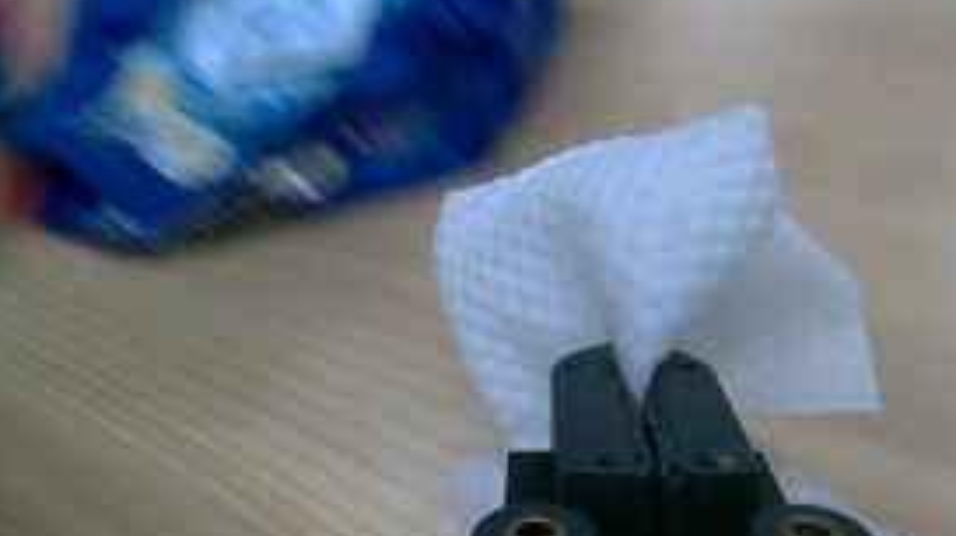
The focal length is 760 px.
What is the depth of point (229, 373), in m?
0.20
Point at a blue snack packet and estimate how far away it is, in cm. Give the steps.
Pixel: (292, 75)
Edge pixels: (17, 140), (556, 15)
Size in the image = sqrt((556 - 17)^2 + (140 - 15)^2) = 553 px
True size ≈ 18.2 cm
Depth = focal length * true size / size in the image = 760 * 18.2 / 553 = 25.0 cm
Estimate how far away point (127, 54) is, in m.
0.28
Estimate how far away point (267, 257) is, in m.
0.23
